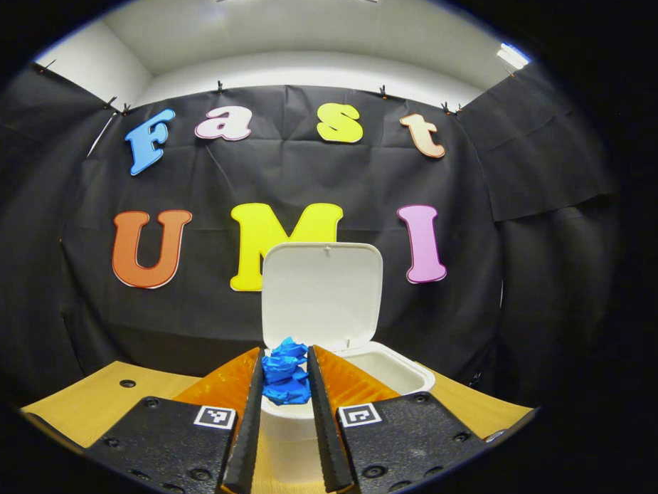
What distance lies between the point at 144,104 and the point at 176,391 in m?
1.25

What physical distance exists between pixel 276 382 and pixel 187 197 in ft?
2.25

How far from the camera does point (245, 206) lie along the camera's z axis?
634mm

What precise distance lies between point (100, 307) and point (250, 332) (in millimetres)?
527

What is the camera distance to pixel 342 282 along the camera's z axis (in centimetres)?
33.4

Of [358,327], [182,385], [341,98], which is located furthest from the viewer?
[341,98]

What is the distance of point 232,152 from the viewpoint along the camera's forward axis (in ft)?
2.12

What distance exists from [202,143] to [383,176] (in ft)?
2.11

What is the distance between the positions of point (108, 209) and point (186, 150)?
36.6 centimetres

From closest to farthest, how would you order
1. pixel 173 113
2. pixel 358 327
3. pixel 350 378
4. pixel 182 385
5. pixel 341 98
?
pixel 350 378
pixel 358 327
pixel 182 385
pixel 173 113
pixel 341 98

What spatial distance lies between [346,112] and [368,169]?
0.981ft

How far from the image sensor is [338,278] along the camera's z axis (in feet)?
1.09

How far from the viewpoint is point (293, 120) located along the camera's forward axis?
719mm

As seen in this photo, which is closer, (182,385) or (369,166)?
(182,385)

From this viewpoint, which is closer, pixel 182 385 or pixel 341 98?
pixel 182 385

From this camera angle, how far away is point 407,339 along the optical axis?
2.278 feet

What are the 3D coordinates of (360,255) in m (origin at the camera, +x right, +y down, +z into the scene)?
(0.048, 0.015, 0.342)

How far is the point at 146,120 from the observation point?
55.0 cm

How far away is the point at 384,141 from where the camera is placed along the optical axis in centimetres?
77.6

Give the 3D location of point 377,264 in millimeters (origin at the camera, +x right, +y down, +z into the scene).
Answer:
(76, 30, 348)

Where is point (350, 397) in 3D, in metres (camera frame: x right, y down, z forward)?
(0.013, 0.072, 0.076)

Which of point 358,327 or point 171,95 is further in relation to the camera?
point 171,95

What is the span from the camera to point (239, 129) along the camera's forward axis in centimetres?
66.3
